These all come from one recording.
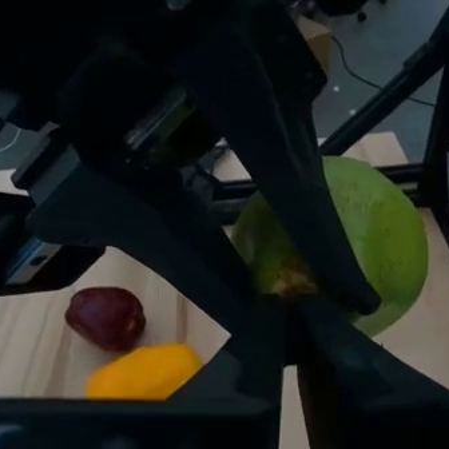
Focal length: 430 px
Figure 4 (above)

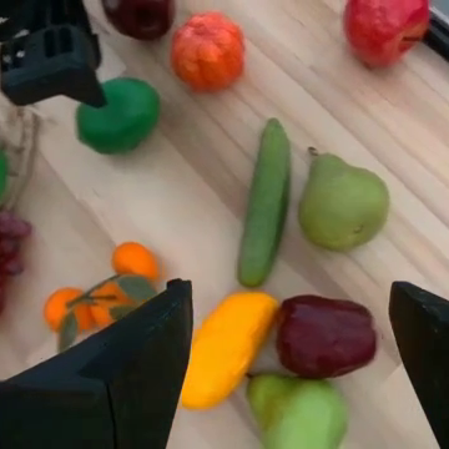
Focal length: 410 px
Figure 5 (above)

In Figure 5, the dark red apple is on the right.
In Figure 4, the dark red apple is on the left.
